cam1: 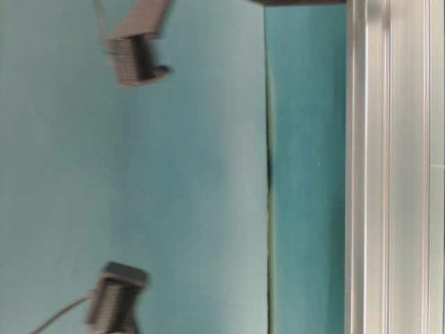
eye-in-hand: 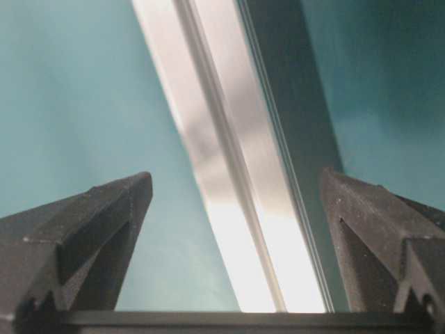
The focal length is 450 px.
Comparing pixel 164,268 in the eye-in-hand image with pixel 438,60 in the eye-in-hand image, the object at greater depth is pixel 164,268 in the eye-in-hand image.
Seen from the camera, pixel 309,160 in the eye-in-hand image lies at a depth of 20 centimeters.
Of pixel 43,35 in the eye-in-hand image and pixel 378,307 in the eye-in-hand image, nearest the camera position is pixel 378,307 in the eye-in-hand image.
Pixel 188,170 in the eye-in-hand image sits 21 centimeters from the camera.
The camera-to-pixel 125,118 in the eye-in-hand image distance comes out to 21 centimeters.
